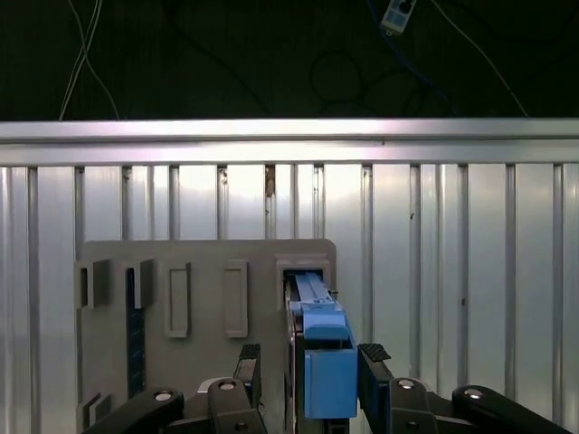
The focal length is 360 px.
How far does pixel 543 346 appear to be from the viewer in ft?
0.97

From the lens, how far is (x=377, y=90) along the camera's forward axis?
1.12 meters

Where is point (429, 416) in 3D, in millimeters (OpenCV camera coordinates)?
(37, 51, 93)

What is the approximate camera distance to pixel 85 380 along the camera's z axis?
0.958ft

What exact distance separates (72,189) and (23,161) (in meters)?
0.05

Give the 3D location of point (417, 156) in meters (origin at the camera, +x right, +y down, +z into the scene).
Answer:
(0.108, -0.053, 0.296)

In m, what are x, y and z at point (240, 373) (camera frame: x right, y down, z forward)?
(-0.016, 0.053, 0.125)

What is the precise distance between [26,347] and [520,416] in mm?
351

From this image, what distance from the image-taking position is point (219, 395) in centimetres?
10.3

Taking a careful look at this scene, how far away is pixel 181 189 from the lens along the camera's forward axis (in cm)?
29.7

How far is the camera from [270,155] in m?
0.30

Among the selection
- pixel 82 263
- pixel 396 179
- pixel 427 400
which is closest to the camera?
pixel 427 400

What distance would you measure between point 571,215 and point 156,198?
0.35m

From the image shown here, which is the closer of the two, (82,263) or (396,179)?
(82,263)

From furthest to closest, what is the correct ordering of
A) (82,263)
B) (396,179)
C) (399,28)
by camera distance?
(399,28) > (396,179) > (82,263)

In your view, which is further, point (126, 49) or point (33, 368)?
point (126, 49)

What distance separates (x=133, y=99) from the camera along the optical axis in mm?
1132

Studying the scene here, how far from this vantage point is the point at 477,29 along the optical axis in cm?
112.2

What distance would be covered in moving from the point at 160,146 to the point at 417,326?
26.2cm

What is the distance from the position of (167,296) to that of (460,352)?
0.24m

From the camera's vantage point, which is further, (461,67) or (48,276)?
(461,67)

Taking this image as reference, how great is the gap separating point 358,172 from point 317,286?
0.411 ft

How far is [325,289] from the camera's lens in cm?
19.8
